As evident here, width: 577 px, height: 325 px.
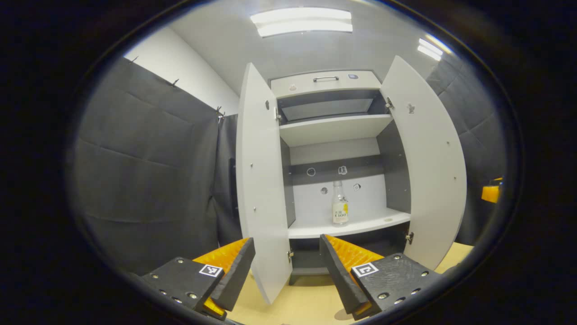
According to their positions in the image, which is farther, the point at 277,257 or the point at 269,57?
the point at 269,57

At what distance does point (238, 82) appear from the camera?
2.181m

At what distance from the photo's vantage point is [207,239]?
78.1cm

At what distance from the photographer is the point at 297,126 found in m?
0.552

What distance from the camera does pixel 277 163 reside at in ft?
1.524

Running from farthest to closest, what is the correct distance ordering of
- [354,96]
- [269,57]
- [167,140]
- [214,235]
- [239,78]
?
1. [239,78]
2. [269,57]
3. [214,235]
4. [167,140]
5. [354,96]

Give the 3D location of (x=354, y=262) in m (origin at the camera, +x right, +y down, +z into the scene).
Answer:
(0.052, 0.088, 0.080)

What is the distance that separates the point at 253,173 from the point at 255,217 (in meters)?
0.101

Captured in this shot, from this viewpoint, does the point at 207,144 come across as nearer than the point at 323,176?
No

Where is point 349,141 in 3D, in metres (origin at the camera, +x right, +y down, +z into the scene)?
(0.344, -0.151, 0.747)

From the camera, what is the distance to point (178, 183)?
726 mm

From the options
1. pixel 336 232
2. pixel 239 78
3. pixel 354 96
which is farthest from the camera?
pixel 239 78

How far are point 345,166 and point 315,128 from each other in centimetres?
30.5

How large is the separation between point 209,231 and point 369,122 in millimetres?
1231

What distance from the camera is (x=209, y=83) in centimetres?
158.9

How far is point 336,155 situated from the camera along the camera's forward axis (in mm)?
753

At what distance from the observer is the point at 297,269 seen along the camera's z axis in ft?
1.494

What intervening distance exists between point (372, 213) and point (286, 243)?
0.479m

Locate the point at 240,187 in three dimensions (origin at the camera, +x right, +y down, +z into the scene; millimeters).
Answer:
(-83, 45, 239)

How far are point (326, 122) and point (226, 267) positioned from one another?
56.4cm

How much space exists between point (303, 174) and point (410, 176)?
539mm

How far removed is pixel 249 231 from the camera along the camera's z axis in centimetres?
22.7

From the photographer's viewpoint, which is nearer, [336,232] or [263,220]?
[263,220]
